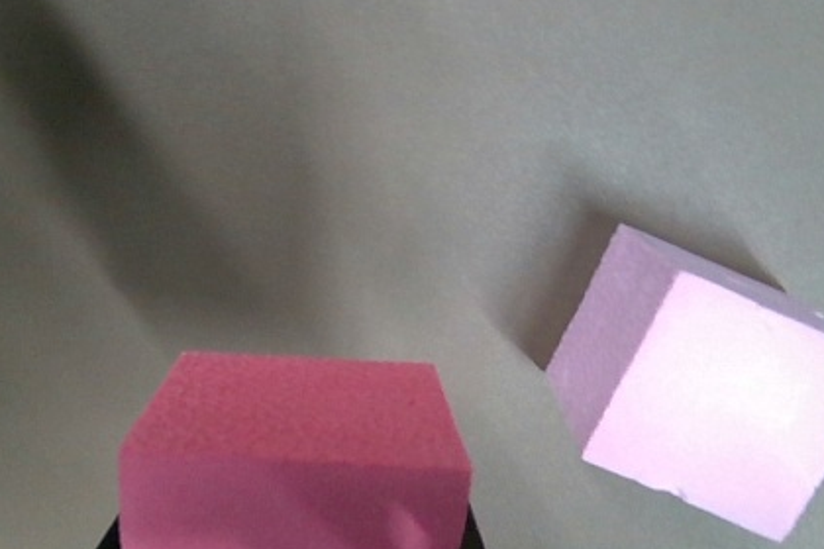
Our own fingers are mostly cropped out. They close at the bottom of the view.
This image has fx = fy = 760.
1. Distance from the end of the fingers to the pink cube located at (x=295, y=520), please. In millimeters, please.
~44 millimeters.
